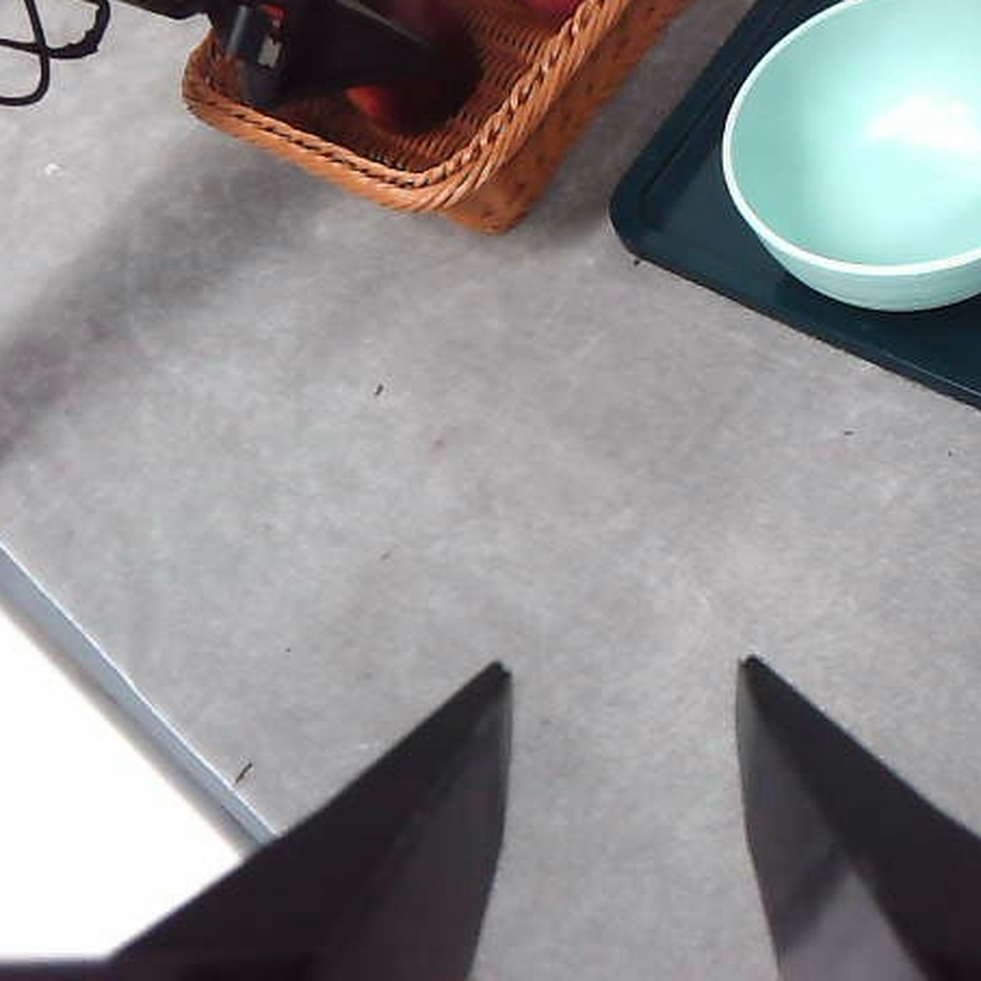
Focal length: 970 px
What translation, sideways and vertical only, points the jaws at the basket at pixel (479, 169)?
0.052 m to the left, 0.041 m up

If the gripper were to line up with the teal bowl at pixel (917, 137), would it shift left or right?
right

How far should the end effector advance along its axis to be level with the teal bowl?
~0.286 m

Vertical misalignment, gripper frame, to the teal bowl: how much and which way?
0.051 m up

